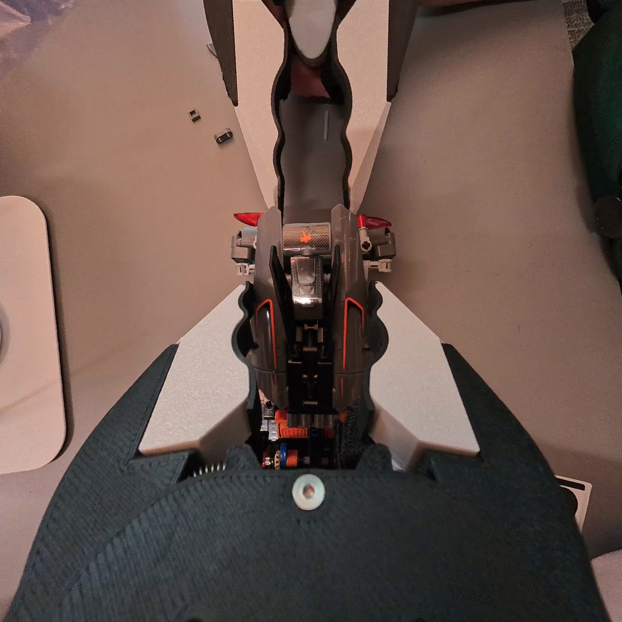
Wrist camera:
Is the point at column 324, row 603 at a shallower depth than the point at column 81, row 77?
yes
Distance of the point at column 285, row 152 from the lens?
22.2 centimeters
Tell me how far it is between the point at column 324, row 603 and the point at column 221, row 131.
28.2 centimeters
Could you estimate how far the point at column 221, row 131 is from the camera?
22.4 centimeters
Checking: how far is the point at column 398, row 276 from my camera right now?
21.5 centimeters
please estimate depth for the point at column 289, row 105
22.4 centimeters
